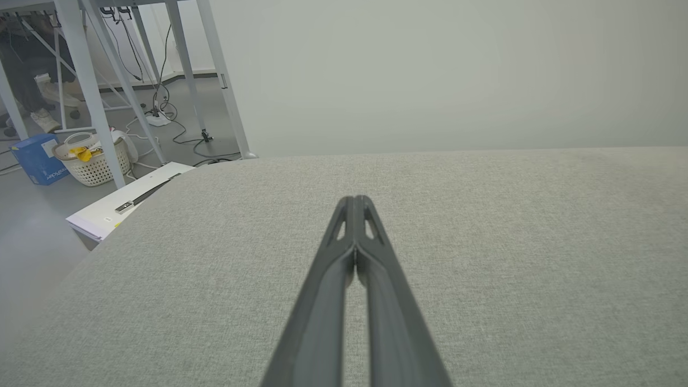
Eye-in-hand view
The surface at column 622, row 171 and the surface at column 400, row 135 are 36.0 cm apart.
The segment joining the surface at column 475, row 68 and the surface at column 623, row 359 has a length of 49.3 cm.
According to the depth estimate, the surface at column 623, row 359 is 17.1 cm from the camera.
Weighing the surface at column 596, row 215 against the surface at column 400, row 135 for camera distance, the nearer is the surface at column 596, row 215.
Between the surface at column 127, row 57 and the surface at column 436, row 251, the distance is 297.1 cm.
